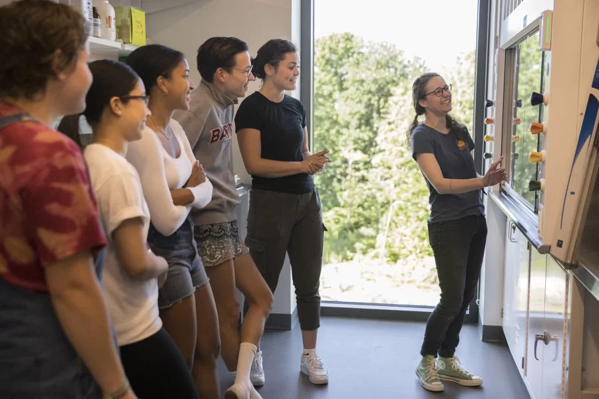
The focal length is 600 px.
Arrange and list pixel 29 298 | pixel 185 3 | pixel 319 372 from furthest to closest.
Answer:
pixel 185 3
pixel 319 372
pixel 29 298

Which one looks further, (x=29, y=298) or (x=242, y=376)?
(x=242, y=376)

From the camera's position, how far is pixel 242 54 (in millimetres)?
2137

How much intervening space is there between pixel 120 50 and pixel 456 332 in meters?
1.95

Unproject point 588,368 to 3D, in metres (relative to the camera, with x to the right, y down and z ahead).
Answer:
(0.83, 0.49, 1.73)

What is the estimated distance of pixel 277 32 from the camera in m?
3.07

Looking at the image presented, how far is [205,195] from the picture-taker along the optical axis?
65.0 inches

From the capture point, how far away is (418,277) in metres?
3.45

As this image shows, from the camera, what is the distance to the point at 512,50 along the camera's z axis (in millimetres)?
2730

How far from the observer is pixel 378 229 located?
11.4 feet

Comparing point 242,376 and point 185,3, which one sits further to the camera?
point 185,3

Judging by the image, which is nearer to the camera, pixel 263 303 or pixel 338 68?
pixel 263 303

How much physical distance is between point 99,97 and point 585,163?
50.2 inches

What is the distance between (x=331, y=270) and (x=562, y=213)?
1.97m

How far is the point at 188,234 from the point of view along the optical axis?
1.66m

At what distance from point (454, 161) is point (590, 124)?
2.52 ft

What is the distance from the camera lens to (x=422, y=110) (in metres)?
2.48

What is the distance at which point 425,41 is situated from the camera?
325cm

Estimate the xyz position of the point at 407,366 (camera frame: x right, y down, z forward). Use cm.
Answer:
(49, 76, 274)

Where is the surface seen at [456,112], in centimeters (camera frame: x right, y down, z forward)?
(85, -47, 326)

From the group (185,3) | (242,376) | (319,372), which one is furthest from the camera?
(185,3)

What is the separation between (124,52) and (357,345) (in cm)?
181

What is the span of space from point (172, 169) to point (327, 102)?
1994mm
